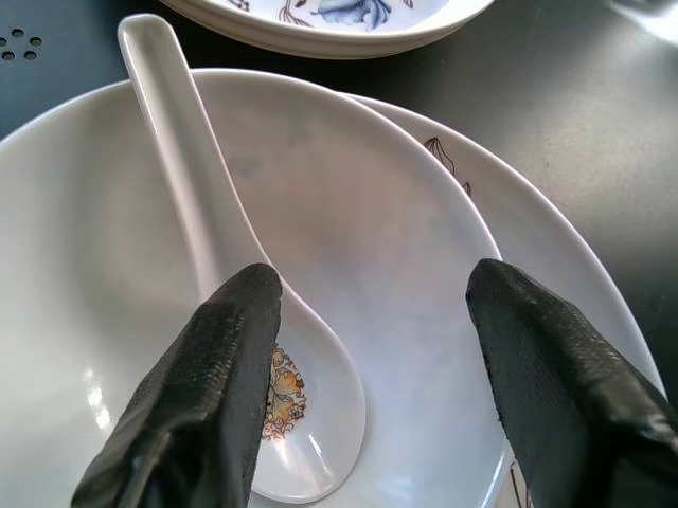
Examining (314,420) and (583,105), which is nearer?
(314,420)

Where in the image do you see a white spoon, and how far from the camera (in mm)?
(213, 254), 117 mm

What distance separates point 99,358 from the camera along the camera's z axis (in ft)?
0.39

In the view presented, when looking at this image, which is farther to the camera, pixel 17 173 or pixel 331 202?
pixel 331 202

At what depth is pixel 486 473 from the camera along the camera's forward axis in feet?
0.33

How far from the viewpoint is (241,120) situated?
0.415 feet

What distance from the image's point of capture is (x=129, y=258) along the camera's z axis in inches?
4.97

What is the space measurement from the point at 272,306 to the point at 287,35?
0.09m

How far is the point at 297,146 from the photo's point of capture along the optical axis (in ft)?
0.43

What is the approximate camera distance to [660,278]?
0.20 metres

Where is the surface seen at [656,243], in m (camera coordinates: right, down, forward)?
(0.161, -0.002, 0.213)

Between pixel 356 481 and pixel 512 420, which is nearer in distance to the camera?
pixel 512 420

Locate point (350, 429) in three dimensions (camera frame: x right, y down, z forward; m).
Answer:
(0.004, 0.055, 0.129)

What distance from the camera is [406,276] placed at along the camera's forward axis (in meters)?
0.14

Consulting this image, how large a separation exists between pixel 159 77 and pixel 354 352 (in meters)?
0.10

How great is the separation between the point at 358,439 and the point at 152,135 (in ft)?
0.34

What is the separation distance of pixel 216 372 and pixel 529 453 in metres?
0.05

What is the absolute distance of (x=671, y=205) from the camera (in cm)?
22.7
